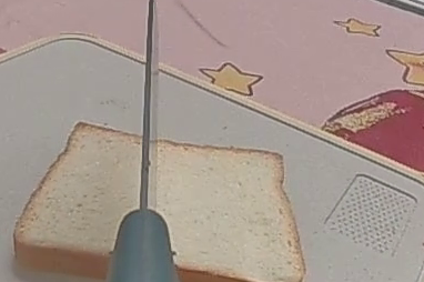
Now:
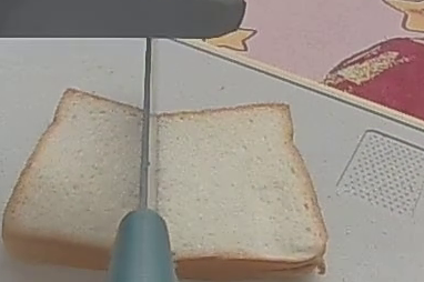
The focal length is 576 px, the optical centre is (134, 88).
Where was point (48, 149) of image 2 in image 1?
[58, 173]
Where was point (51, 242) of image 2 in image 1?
[57, 252]
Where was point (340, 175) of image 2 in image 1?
[328, 214]
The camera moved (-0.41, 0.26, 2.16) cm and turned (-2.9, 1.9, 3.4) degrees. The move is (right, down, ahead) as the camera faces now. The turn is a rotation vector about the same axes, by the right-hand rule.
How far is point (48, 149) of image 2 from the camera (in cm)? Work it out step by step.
Match in image 1: (58, 173)
Lens distortion: small
Corrected for the turn = (58, 173) rotated by (2.9, -1.9, -3.4) degrees = (43, 149)
Parallax in x = 43 - 48 = -5 px, too small to triangulate
Depth ≈ 21.2 cm
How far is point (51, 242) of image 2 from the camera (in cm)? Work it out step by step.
Match in image 1: (57, 252)
Lens distortion: too large to triangulate
Depth ≈ 18.1 cm
